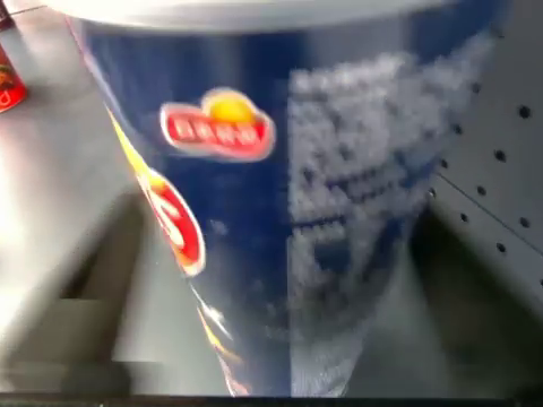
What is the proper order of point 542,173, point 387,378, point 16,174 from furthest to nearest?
point 16,174 > point 387,378 > point 542,173

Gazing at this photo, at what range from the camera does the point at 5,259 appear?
0.260m

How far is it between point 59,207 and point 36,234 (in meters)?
0.029

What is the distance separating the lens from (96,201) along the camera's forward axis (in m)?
0.297

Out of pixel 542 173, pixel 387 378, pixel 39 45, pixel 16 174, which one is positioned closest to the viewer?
pixel 542 173

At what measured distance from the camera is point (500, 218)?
0.202 meters

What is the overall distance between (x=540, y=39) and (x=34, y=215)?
0.336 metres

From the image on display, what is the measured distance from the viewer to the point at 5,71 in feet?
1.231

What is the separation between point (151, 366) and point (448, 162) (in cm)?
20.8

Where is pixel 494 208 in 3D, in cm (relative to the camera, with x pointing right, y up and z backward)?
(11.6, -0.3, -20.2)

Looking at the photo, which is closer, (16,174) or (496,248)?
(496,248)

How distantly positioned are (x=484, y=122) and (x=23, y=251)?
1.016ft

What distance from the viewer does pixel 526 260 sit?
7.79 inches

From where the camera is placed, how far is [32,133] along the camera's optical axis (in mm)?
360

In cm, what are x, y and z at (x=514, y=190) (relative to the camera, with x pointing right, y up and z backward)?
(11.7, 0.6, -18.9)

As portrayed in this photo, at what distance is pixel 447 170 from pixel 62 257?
0.864ft

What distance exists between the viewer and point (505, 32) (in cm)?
16.3

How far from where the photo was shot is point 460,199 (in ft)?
0.725

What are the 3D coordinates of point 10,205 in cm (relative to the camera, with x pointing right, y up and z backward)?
(-22.0, -0.1, -29.5)

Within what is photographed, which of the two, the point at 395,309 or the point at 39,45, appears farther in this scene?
the point at 39,45

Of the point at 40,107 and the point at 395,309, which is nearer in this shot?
the point at 395,309

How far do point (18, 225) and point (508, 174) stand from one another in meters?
0.332

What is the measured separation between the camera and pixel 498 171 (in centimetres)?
19.3
